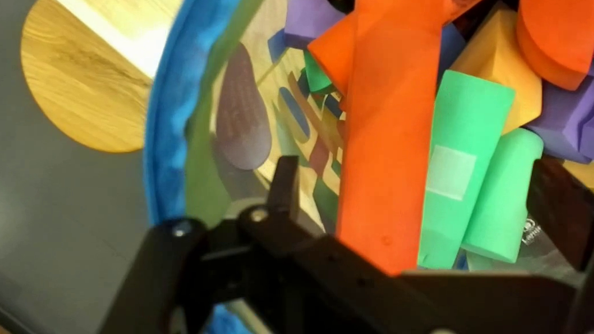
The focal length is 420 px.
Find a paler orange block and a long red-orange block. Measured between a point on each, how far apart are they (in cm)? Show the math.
Paler orange block: pixel (501, 67), depth ≈ 22.2 cm
Long red-orange block: pixel (392, 103), depth ≈ 18.5 cm
Gap across the image ≈ 6.5 cm
Depth gap = 22.2 - 18.5 = 3.7 cm
Distance = √(gap across the image² + depth gap²) = √(6.5² + 3.7²) = 7.5 cm
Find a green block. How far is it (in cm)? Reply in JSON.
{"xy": [466, 150], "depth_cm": 21.8}
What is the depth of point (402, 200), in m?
0.188
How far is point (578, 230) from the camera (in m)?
0.129
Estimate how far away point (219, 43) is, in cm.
11.6
